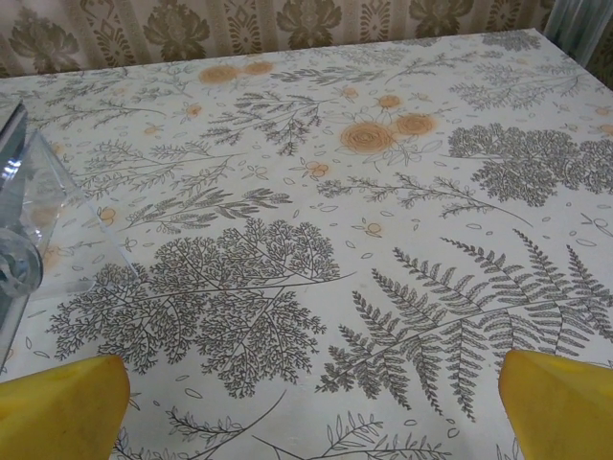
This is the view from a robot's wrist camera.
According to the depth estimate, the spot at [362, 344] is 17.7 centimetres from the camera.
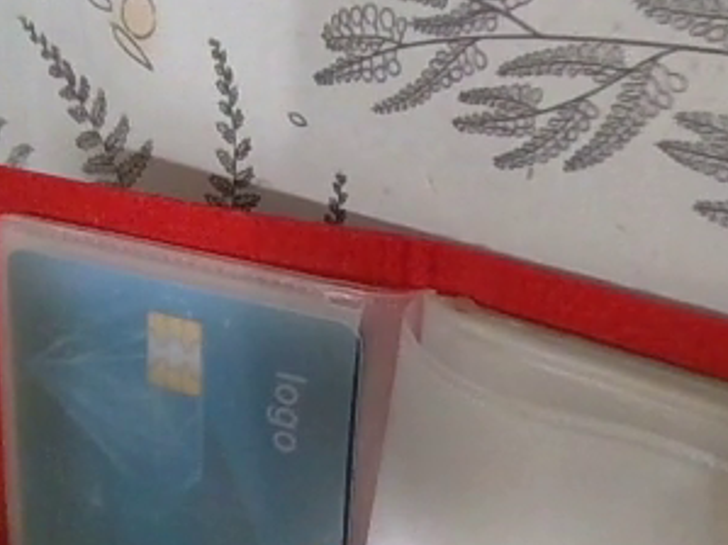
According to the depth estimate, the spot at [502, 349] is 11.1 centimetres from the camera.
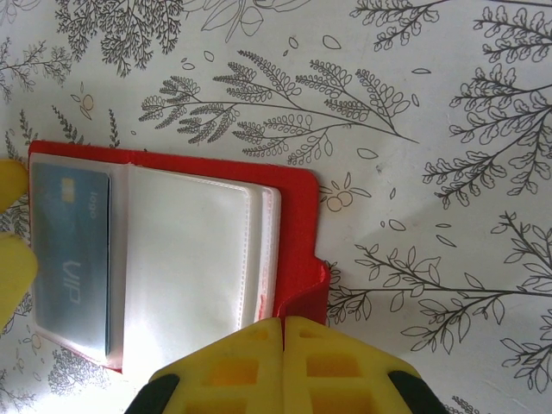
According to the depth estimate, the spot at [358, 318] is 11.0 centimetres from the camera.
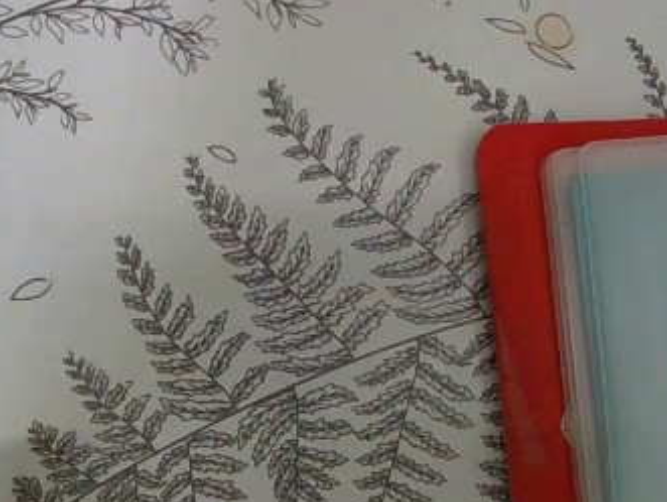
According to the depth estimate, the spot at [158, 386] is 13.1 centimetres from the camera.
